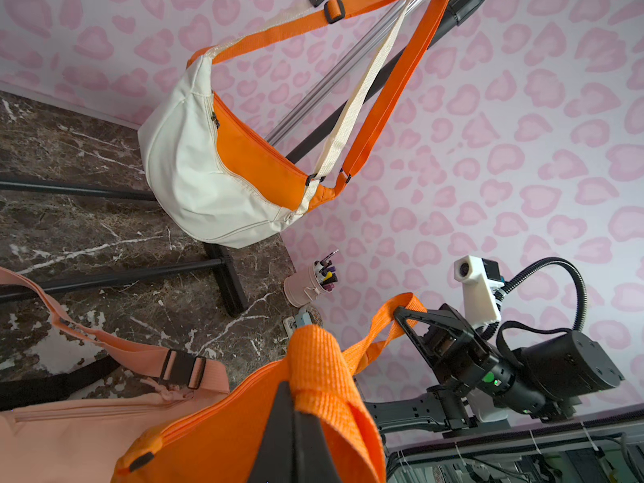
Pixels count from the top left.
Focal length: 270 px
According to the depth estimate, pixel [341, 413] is 7.7 centimetres from the camera.
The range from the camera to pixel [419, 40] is 35.6 centimetres.
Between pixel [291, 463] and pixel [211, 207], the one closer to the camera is pixel [291, 463].
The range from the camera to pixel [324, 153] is 38.6 centimetres.
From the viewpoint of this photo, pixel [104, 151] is 50.5 centimetres away.
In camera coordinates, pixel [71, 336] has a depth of 33.9 centimetres.
